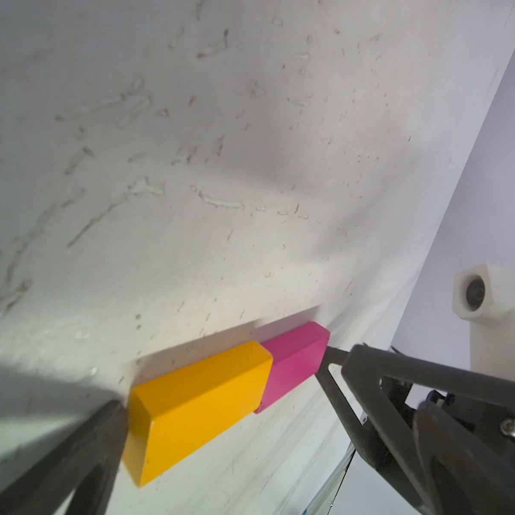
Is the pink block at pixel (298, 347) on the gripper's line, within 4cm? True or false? true
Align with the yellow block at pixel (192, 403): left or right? left
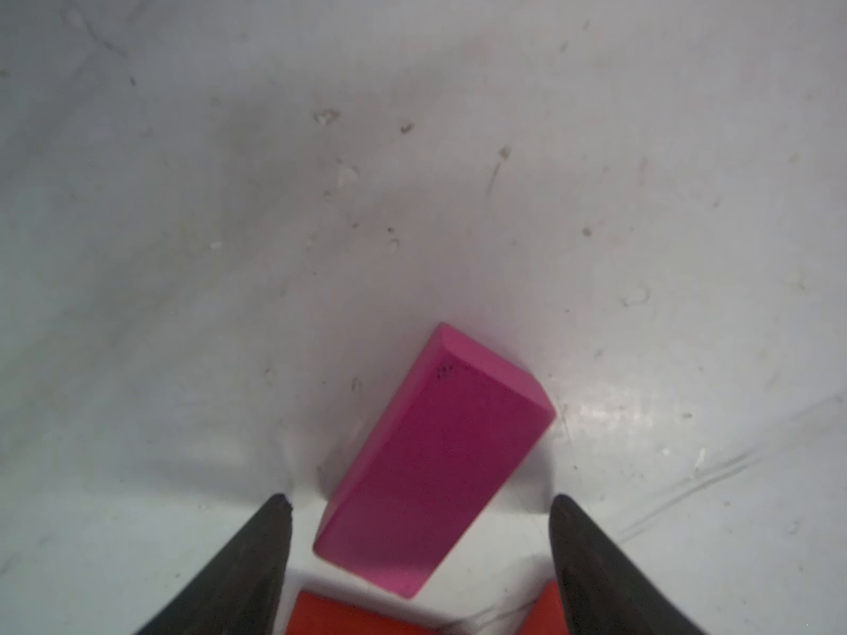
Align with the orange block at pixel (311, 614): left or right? left
